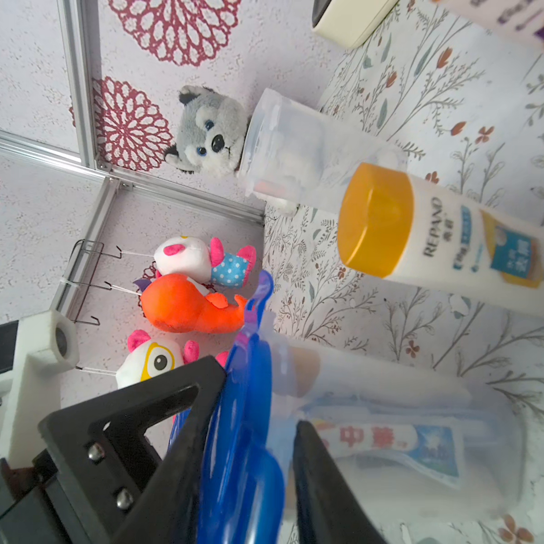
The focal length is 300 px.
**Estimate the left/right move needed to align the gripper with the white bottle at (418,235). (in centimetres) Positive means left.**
-6

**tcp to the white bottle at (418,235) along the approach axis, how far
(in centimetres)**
5

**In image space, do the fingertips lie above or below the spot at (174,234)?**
below

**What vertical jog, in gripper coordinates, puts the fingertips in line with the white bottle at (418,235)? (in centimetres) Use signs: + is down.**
-5

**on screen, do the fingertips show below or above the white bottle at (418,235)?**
below

